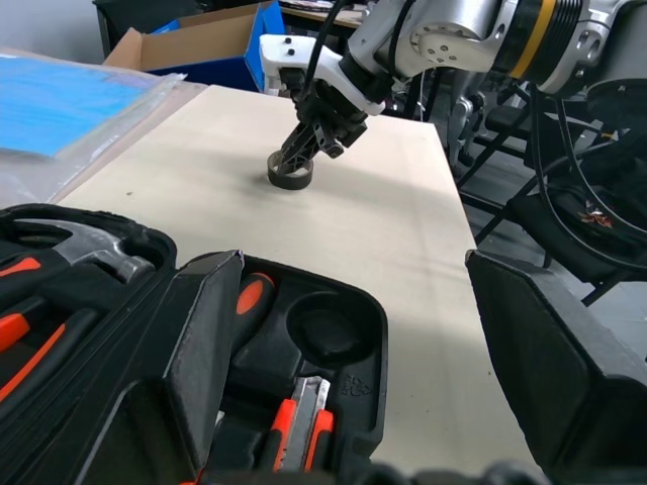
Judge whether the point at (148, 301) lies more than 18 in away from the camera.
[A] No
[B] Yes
A
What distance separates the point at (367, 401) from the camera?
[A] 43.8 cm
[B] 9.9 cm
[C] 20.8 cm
C
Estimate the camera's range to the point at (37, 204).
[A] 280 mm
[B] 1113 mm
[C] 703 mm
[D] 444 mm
A
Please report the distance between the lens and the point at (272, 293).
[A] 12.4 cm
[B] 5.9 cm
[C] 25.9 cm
C
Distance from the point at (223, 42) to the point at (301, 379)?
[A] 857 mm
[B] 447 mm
A
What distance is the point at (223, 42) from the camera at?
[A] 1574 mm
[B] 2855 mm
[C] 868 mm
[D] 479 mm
C
